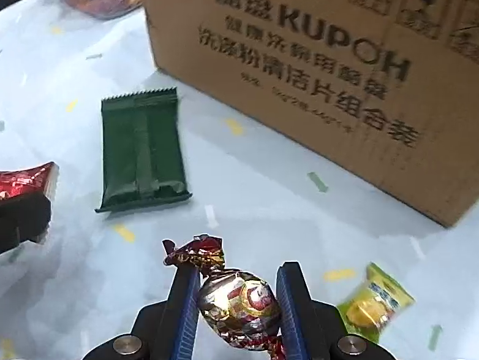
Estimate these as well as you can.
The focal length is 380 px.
Prompt: Would carrying the green packet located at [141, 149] to the foil-wrapped candy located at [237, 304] move it farther from the camera or closer to the camera?
a. farther
b. closer
Response: b.

Prompt: The foil-wrapped candy is the destination. Which way should the green packet be pushed: left or right?
a. right
b. left
Response: a.

Prompt: Is the green packet narrow enough to fit in a gripper that opens to 0.096 metres?
a. Yes
b. No
Response: a.

Prompt: Vertically in the frame, which direction is the green packet from the foil-wrapped candy: down or up?
a. down
b. up
Response: b.

